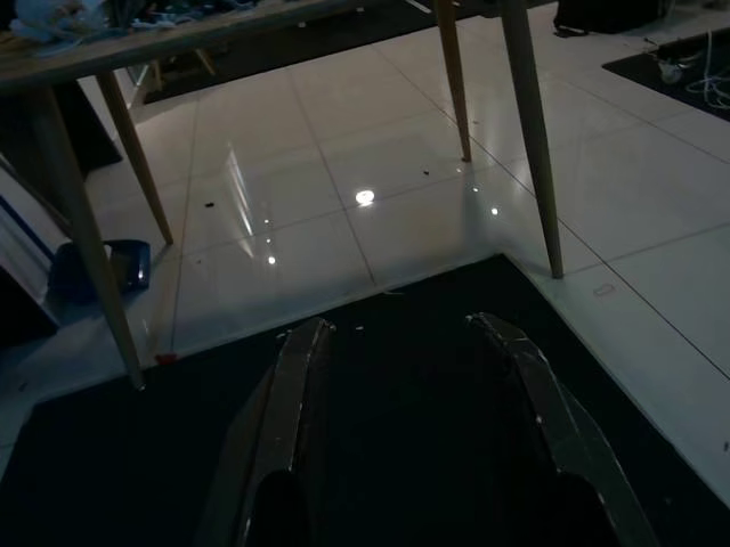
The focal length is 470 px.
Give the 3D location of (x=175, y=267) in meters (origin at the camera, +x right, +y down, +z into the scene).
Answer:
(-0.563, -0.017, 1.342)

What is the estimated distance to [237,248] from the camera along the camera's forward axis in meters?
1.360

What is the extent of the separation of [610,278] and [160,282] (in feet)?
3.814

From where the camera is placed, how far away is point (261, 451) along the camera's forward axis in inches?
2.71

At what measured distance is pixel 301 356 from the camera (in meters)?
0.087

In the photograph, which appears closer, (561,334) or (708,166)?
(561,334)

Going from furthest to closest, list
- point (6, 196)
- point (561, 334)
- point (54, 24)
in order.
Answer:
point (6, 196) > point (561, 334) > point (54, 24)

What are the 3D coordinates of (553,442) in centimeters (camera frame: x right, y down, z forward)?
(2.7, 2.5, 6.9)

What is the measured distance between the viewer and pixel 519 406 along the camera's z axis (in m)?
0.080

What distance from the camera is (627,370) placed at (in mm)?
888

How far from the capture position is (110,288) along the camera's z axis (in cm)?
91.6

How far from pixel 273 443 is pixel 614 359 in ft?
3.225

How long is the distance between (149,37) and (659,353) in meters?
1.052

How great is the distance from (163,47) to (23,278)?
835mm

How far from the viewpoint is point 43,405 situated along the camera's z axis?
105.5 centimetres

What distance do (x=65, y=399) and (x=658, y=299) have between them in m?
1.336

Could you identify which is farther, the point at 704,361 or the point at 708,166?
the point at 708,166

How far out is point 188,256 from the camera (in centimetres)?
136.8

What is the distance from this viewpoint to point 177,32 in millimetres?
682

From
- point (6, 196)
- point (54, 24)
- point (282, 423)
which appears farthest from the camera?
point (6, 196)

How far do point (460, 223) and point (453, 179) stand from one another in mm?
225

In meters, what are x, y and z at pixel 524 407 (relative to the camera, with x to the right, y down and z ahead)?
(0.026, 0.023, 0.078)
